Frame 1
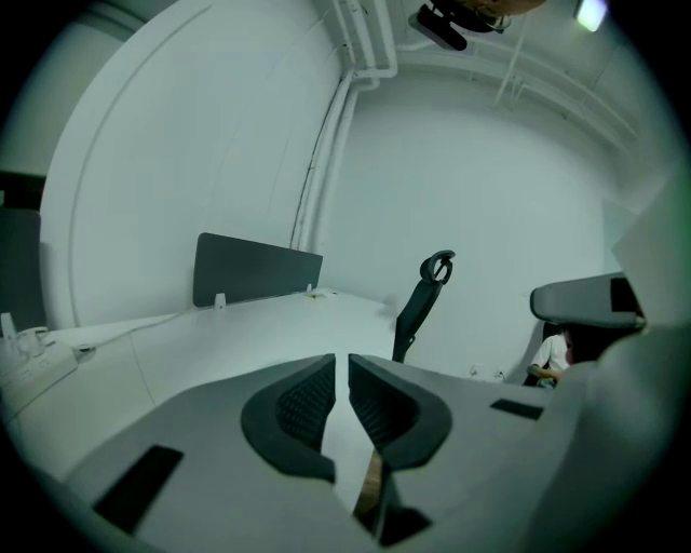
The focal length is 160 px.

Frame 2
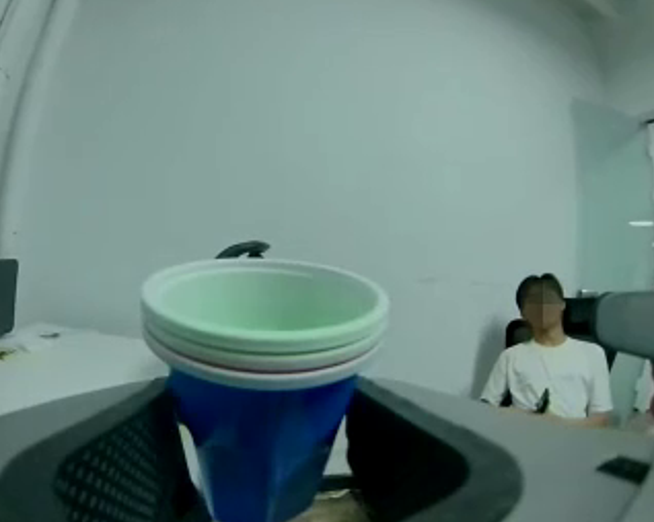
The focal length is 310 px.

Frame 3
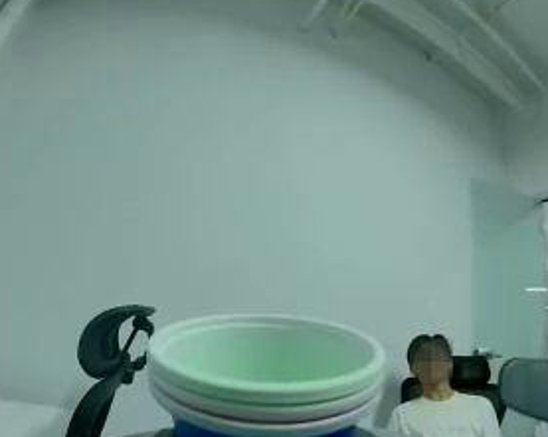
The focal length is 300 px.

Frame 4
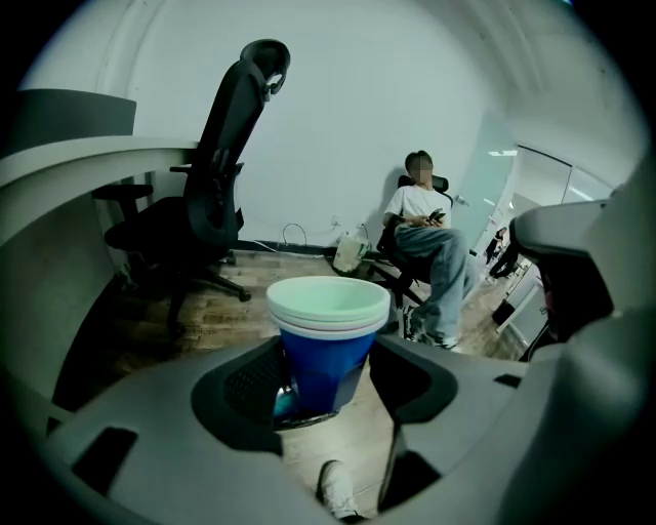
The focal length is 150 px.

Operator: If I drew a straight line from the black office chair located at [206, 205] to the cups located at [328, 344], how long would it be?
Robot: about 62.9 centimetres
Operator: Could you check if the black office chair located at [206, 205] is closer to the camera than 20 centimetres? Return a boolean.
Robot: false
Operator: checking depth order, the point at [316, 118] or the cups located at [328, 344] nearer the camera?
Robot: the cups located at [328, 344]
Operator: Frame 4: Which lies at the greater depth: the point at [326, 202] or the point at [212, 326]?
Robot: the point at [326, 202]
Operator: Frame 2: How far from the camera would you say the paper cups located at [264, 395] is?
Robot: about 6.3 centimetres
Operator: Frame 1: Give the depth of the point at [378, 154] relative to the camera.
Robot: about 114.6 centimetres
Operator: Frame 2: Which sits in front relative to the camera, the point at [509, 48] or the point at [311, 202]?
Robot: the point at [311, 202]
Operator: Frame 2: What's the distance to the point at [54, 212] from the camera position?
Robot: about 82.3 centimetres
